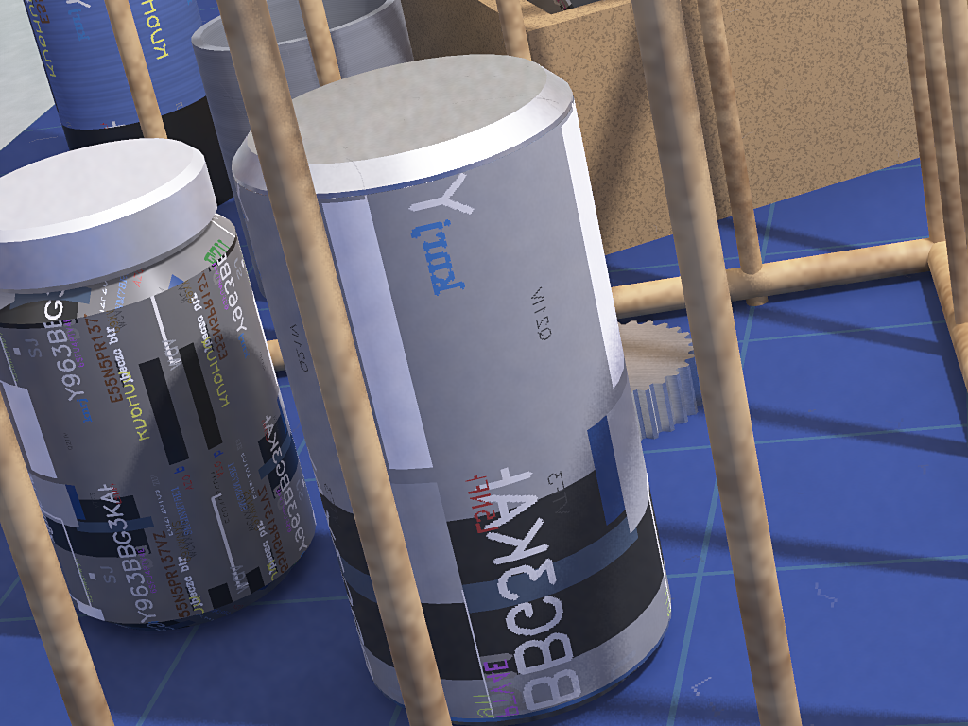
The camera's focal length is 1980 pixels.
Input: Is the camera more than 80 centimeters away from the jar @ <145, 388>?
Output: No
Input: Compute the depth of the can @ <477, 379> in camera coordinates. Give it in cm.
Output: 36.1 centimeters
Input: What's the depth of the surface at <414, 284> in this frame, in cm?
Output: 35.3 centimeters
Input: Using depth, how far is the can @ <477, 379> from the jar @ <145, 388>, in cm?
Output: 9.8 centimeters
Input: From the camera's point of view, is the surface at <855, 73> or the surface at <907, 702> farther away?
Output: The surface at <855, 73>
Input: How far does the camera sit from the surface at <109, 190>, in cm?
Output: 42.9 centimeters
